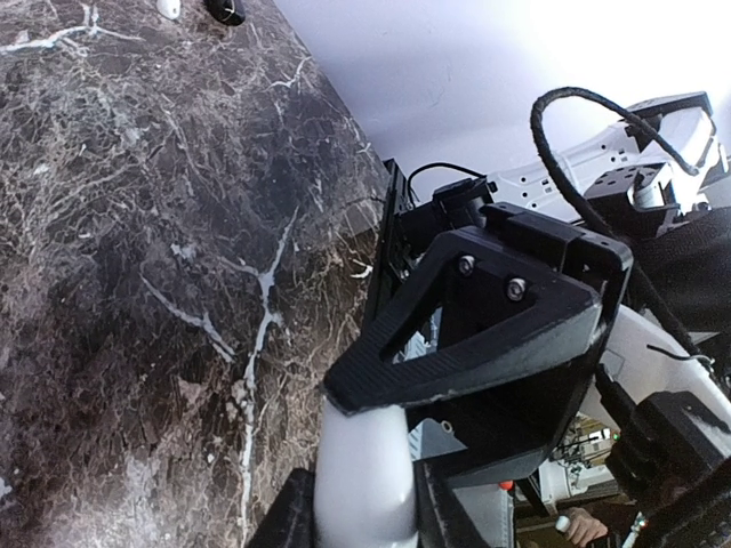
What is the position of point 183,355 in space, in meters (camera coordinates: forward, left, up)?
(0.185, 0.088, -0.041)

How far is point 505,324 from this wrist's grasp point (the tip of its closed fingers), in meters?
0.057

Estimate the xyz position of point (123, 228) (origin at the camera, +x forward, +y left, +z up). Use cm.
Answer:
(17.7, 11.9, 2.4)

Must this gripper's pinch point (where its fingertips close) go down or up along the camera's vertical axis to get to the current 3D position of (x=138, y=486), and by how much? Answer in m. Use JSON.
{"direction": "down", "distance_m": 0.037}

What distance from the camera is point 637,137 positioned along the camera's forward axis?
1.125 feet

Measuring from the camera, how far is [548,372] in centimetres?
12.5

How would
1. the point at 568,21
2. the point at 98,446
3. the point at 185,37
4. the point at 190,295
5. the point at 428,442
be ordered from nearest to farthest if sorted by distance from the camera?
the point at 98,446
the point at 190,295
the point at 185,37
the point at 428,442
the point at 568,21

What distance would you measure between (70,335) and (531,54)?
27.46 inches

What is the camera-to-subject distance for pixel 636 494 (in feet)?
0.289

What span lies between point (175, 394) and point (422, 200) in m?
0.626

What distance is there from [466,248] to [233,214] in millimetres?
181

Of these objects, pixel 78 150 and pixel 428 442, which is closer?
pixel 78 150

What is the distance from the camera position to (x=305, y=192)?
0.363 meters

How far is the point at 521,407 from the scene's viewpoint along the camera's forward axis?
0.450 ft

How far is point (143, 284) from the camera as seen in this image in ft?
0.583

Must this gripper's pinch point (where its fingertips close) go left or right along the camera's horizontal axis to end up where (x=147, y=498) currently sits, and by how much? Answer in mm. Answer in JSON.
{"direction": "left", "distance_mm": 93}

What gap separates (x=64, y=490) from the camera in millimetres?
105

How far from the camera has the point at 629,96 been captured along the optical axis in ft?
1.750

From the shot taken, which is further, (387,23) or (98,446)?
(387,23)

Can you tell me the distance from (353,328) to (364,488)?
0.277 meters

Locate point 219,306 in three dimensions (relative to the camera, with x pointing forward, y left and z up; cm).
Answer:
(22.0, 8.0, -1.8)

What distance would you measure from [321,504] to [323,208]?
13.06 inches

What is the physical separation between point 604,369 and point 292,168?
309 millimetres

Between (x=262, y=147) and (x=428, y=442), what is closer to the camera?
(x=262, y=147)

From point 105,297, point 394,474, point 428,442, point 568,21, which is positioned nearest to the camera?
point 394,474

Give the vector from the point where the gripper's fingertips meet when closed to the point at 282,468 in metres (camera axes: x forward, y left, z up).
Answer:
(0.120, 0.046, -0.061)

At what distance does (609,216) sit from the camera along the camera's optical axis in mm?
203
